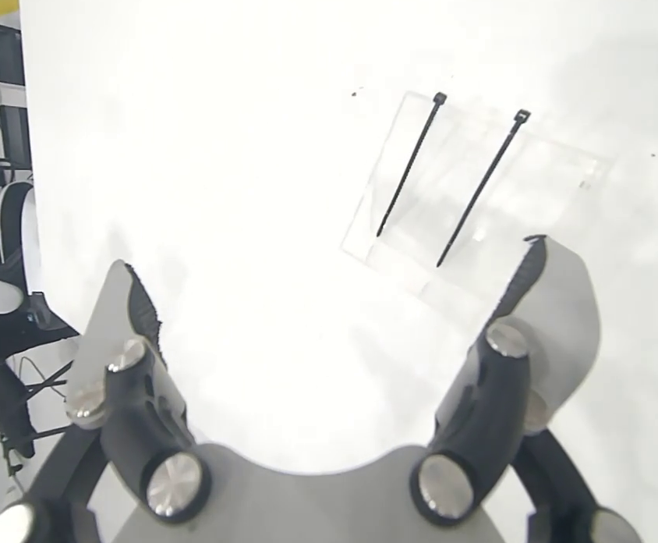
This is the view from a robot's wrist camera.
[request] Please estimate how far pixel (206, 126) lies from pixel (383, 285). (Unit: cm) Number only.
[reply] 20.6
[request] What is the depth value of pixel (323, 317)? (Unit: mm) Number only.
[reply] 274
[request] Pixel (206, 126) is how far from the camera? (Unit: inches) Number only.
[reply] 11.6
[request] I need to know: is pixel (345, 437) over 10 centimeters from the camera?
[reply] yes
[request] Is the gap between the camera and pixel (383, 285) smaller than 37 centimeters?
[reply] yes
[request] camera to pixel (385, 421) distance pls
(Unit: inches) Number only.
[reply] 10.4
